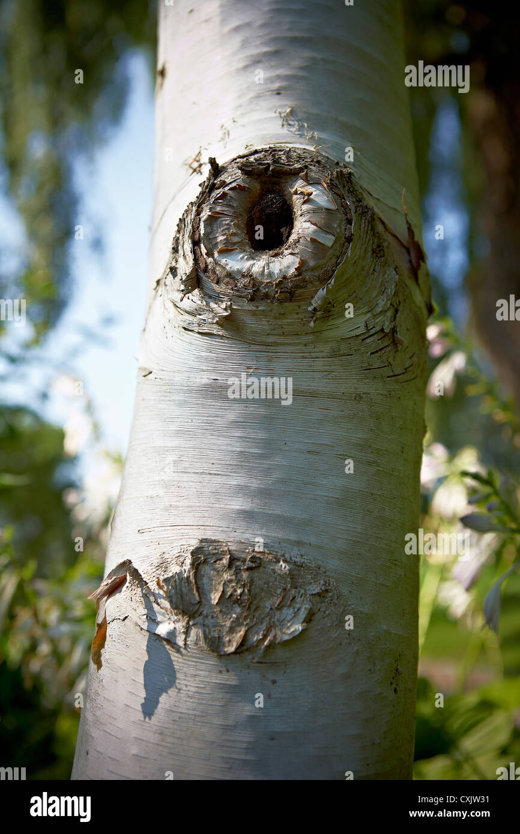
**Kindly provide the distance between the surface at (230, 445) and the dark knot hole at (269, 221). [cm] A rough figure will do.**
Close to 15 centimetres.

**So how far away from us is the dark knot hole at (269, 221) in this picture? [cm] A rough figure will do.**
Its depth is about 41 centimetres.

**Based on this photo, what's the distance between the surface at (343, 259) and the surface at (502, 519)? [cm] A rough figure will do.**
My estimate is 31 centimetres.

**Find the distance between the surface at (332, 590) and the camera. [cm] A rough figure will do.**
Looks like 34 centimetres.

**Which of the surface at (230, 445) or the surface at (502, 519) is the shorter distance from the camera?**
It's the surface at (230, 445).

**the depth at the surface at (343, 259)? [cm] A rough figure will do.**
37 centimetres from the camera.

